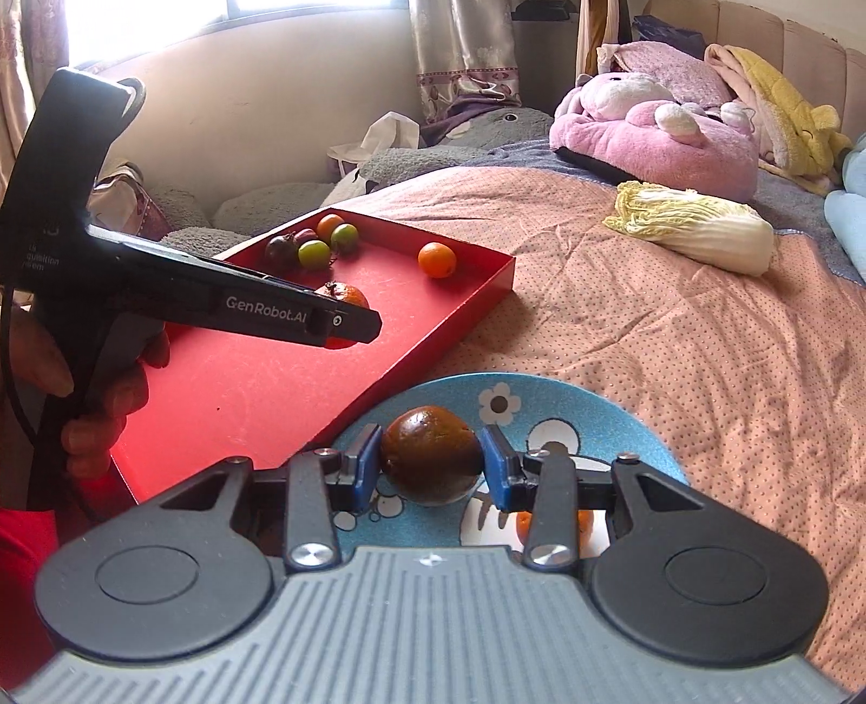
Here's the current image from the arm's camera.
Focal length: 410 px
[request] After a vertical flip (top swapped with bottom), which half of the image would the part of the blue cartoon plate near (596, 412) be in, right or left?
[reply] right
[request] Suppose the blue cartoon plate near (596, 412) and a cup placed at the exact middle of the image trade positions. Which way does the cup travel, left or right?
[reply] right
